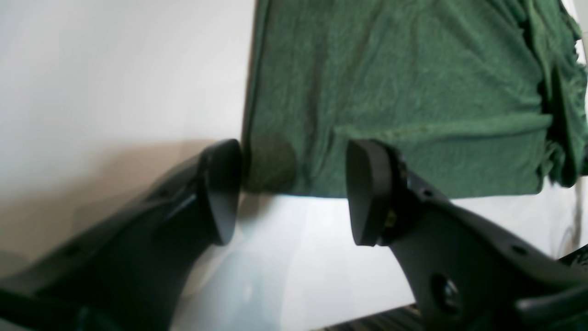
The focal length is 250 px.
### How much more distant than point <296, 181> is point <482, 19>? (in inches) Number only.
3.3

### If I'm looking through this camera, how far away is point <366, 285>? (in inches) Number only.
6.2

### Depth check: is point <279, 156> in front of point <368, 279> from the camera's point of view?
Yes

